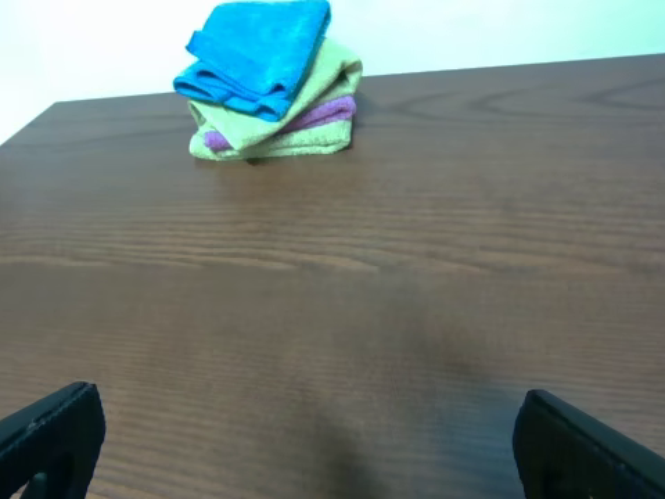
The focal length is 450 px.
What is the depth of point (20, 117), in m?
0.745
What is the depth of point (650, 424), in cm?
21.7
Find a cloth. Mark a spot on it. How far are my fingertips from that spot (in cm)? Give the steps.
Where the fingertips would meet: pixel (301, 409), depth ≈ 9.5 cm
Cloth: pixel (254, 46), depth ≈ 42.9 cm
Ahead = object depth - fingertip depth = 42.9 - 9.5 = 33.4 cm
Right of the fingertips ≈ -4.9 cm
Down from the fingertips ≈ -22.9 cm
Straight-line distance = sqrt(ahead^2 + right^2 + down^2) = sqrt(33.4^2 + (-4.9)^2 + (-22.9)^2) = 40.8 cm
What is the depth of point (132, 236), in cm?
39.8
